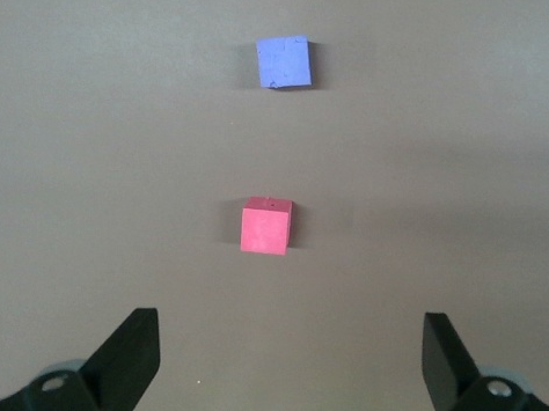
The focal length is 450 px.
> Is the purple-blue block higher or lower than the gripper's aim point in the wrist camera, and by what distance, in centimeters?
It's 16.5 cm up.
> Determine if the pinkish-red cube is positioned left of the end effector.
Yes
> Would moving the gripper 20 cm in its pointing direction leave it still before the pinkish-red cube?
Yes
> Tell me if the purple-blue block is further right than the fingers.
No
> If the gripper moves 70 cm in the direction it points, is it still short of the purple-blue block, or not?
No
